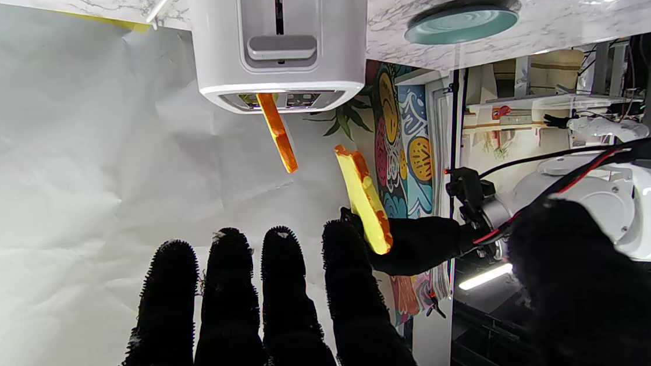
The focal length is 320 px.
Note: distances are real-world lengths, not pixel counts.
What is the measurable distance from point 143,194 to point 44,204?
0.699 feet

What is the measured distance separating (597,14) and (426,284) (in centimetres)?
110.9

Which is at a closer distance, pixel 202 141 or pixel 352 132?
pixel 202 141

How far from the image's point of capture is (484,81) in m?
2.427

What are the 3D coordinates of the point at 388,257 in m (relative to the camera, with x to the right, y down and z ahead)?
(0.075, 0.089, 0.387)

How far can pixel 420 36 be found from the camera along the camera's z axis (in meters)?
0.615

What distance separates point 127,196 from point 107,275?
20.1 centimetres

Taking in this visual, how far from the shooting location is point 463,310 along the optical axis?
3780 millimetres

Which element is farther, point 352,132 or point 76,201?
point 352,132

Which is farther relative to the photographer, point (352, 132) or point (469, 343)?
point (469, 343)

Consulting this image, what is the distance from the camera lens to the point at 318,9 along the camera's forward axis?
0.709 ft

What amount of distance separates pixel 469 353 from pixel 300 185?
2.962m

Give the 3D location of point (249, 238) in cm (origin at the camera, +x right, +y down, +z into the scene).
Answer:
(-22.3, 16.2, 91.4)

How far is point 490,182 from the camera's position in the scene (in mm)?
397

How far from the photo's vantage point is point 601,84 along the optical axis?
2932mm

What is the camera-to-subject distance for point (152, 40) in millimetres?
811

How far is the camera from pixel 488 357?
3.412 meters

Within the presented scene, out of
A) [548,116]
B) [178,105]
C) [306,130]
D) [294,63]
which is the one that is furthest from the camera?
[548,116]

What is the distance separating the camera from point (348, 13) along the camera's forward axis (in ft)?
0.731

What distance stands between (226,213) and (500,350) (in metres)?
3.694

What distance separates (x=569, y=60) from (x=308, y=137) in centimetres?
287.7

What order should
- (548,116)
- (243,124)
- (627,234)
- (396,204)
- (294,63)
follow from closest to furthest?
(294,63)
(627,234)
(243,124)
(396,204)
(548,116)

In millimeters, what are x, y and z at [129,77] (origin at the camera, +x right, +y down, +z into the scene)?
(-494, -265, 763)
